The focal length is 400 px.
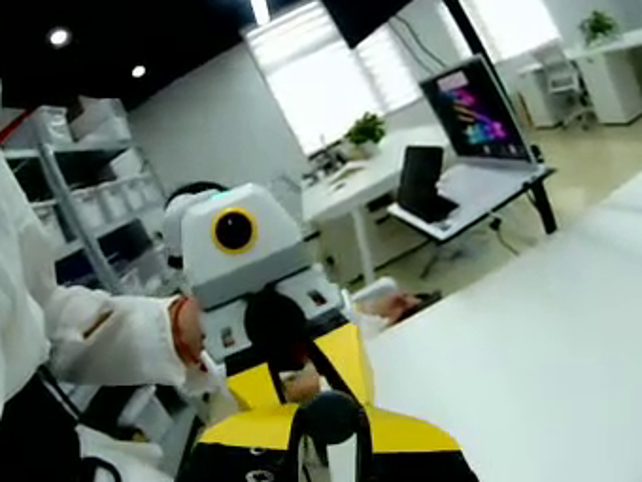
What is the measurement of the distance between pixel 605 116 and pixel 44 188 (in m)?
4.270

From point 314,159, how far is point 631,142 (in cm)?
312.7

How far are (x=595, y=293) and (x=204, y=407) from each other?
2055mm

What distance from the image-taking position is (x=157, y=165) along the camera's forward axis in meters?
4.286

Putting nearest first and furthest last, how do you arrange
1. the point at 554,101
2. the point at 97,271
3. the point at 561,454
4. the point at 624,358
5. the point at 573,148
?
the point at 561,454, the point at 624,358, the point at 97,271, the point at 573,148, the point at 554,101

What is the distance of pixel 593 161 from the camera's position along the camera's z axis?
2476 millimetres

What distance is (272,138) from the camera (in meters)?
4.297

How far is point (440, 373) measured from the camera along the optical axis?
0.509 metres

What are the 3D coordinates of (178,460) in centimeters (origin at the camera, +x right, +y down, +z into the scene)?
(-63.8, 100.2, 154.2)

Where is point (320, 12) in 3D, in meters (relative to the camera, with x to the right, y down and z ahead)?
(-0.007, -2.606, 4.052)

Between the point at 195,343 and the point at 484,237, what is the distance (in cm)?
240.8

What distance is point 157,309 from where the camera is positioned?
36.5cm

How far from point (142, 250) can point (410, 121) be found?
3247mm

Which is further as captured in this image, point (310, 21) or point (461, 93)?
point (310, 21)

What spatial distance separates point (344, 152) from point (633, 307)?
2933mm

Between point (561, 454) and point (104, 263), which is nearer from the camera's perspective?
point (561, 454)

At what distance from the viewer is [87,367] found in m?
0.354

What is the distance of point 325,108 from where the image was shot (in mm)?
4316

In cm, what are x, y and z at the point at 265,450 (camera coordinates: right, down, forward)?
(-1.2, 4.6, 7.8)

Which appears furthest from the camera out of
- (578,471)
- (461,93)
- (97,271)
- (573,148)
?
(573,148)

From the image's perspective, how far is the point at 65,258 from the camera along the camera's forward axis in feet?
5.453

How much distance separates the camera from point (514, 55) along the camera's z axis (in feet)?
13.322

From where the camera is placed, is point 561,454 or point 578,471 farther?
point 561,454
